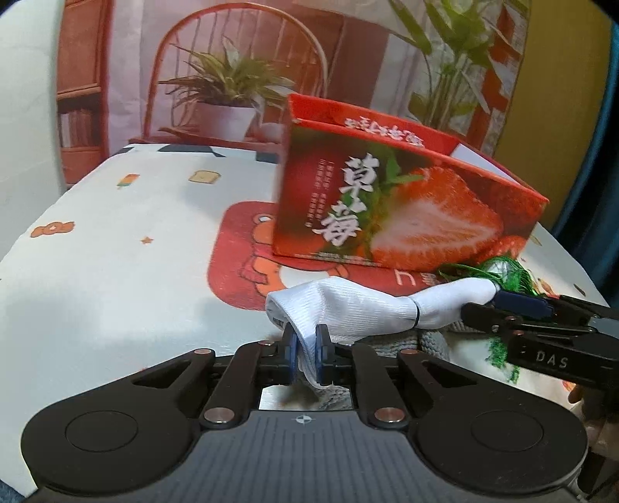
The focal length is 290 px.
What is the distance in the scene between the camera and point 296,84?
0.558 metres

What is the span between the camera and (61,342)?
0.149m

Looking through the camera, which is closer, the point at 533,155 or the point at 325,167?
the point at 325,167

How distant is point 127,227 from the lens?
0.878ft

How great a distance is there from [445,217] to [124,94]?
2.369 feet

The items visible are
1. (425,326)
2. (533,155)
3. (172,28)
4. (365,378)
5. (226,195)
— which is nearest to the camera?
(365,378)

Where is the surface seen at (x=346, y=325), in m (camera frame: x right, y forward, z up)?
(0.023, 0.155, -0.035)

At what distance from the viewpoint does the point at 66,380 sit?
5.11 inches

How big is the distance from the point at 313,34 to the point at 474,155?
1.362 ft

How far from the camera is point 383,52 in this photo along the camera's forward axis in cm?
51.2

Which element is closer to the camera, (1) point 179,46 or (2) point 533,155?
(1) point 179,46

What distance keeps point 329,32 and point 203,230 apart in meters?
0.522

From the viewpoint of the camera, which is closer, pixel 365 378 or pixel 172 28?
pixel 365 378

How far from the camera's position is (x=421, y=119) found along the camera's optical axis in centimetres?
61.5

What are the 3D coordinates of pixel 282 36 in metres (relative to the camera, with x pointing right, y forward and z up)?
(-0.048, 0.483, 0.478)

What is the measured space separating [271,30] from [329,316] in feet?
2.019

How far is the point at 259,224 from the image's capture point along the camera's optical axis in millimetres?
315

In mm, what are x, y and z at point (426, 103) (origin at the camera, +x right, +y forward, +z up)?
(295, 589, 383)

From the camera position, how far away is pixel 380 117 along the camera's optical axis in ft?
1.304

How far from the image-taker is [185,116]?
57.8 cm

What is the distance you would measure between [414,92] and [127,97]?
2.251ft

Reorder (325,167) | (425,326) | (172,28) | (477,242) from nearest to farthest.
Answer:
(425,326) → (325,167) → (477,242) → (172,28)

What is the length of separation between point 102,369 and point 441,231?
0.308 metres
